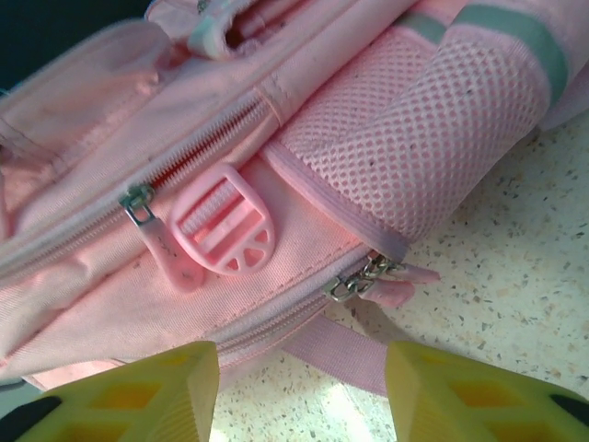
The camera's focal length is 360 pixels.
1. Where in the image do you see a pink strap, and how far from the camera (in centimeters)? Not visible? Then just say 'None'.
(346, 354), 19.9 cm
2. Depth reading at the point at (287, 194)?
Approximately 13.6 cm.
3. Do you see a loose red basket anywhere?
No.
